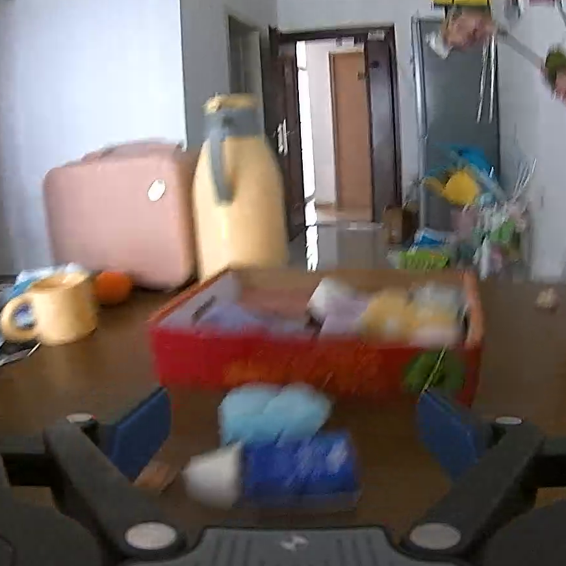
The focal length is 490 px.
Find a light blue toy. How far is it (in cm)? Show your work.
Location: (253, 414)
Endpoints: (218, 416), (330, 409)
Size in pixels = √((330 - 218)² + (416 - 409)²) = 112 px
Real size ≈ 9.3 cm
Distance from the camera = focal length · real size / size in pixels = 490 · 9.3 / 112 = 40.7 cm
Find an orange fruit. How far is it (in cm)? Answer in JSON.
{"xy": [112, 288], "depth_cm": 75.9}
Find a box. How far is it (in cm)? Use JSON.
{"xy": [191, 355], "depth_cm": 47.7}
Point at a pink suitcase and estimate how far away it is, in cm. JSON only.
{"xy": [119, 208], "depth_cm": 78.8}
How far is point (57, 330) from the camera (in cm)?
61.9
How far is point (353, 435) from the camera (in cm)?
39.9
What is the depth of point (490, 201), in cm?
237.2
